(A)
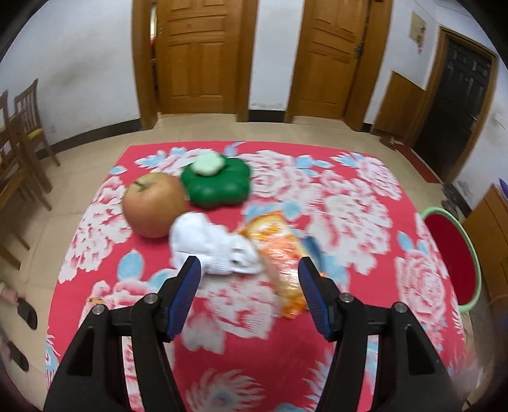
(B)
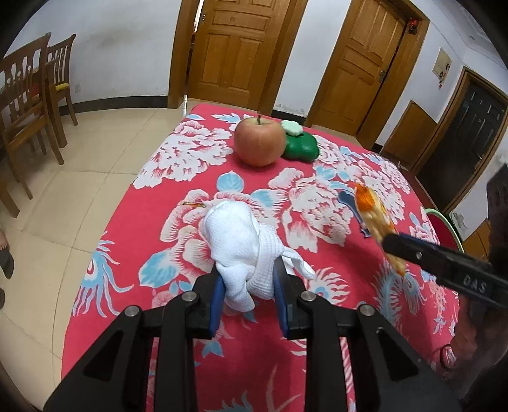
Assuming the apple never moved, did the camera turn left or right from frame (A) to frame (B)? left
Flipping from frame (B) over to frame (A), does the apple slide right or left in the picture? left
